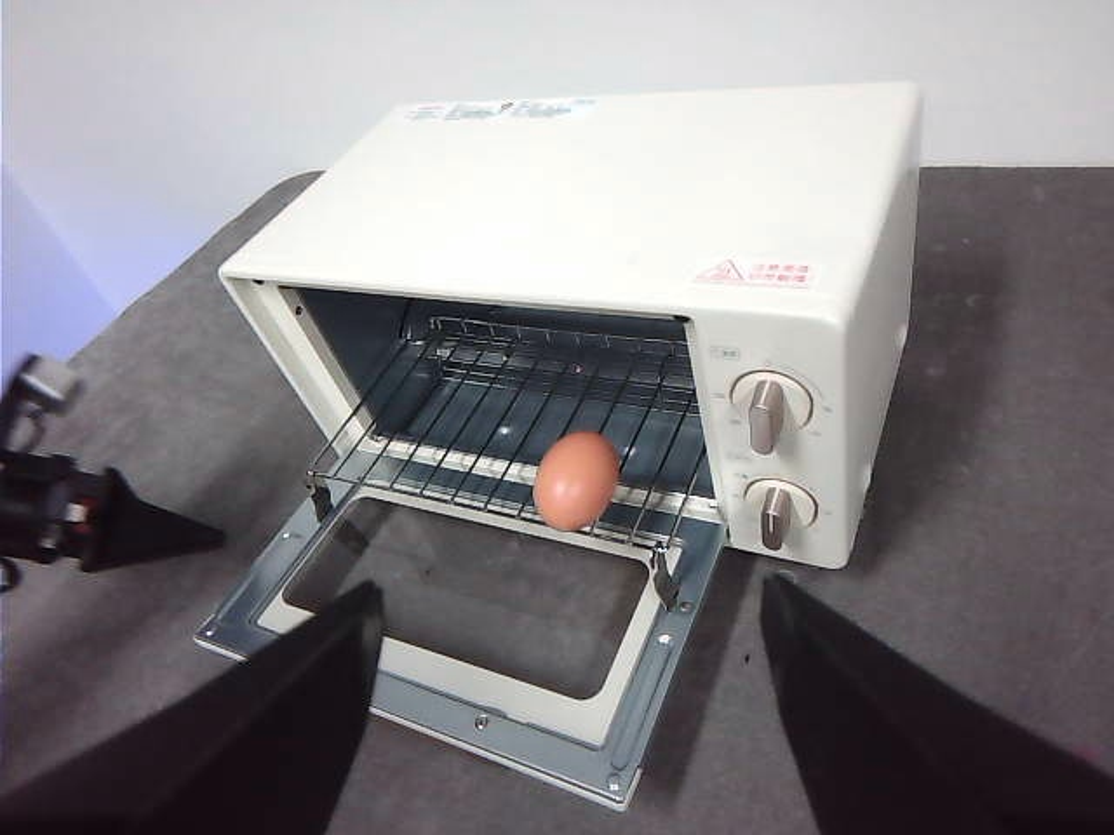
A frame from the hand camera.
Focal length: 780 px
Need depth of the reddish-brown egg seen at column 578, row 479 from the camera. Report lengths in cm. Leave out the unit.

42.2

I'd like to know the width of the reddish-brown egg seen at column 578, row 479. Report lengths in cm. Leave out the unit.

4.3

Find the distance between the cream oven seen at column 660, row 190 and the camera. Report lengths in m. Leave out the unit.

0.405

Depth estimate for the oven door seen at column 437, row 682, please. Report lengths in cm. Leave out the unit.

45.0

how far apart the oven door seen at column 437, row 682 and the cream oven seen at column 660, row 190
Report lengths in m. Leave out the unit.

0.299

